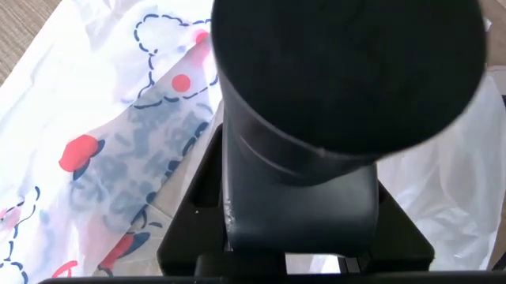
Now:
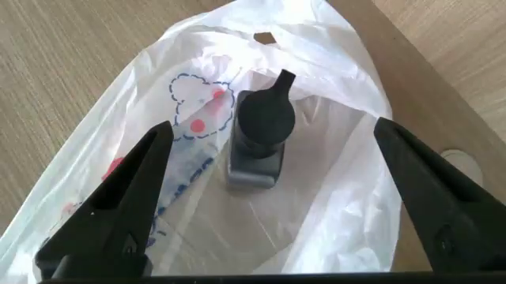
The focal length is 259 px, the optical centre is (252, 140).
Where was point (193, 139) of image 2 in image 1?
[178, 100]
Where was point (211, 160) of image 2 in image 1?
[206, 125]
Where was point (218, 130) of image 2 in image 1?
[209, 85]
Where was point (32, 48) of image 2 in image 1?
out of view
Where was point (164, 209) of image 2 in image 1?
[155, 194]
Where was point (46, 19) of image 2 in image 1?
out of view
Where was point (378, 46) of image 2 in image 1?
out of view
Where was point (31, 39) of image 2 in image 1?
out of view
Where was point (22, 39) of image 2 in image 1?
out of view
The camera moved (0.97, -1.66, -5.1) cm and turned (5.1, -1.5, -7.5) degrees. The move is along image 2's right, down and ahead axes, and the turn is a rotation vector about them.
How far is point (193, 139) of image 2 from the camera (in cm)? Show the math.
Same point in image 1: (178, 100)
Lens distortion: small
Corrected for the turn = (178, 100) rotated by (-5.1, 1.5, 7.5) degrees = (190, 115)
Disparity in y = 115 − 139 = -24 px
Pixels from centre = 115 − 140 = -25 px
Depth = (focal length × move down − pixels from centre × move ahead) / disparity = (259 × (-1.66) − (-25) × (-5.1)) / (-24) = (-429.94 − 127.5) / (-24) = -557.44 / (-24) = 23.2 cm
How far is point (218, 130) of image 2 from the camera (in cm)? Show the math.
Same point in image 1: (209, 85)
Lens distortion: small
Corrected for the turn = (209, 85) rotated by (-5.1, 1.5, 7.5) degrees = (222, 104)
Disparity in y = 104 − 130 = -26 px
Pixels from centre = 104 − 140 = -36 px
Depth = (focal length × move down − pixels from centre × move ahead) / disparity = (259 × (-1.66) − (-36) × (-5.1)) / (-26) = (-429.94 − 183.6) / (-26) = -613.54 / (-26) = 23.6 cm
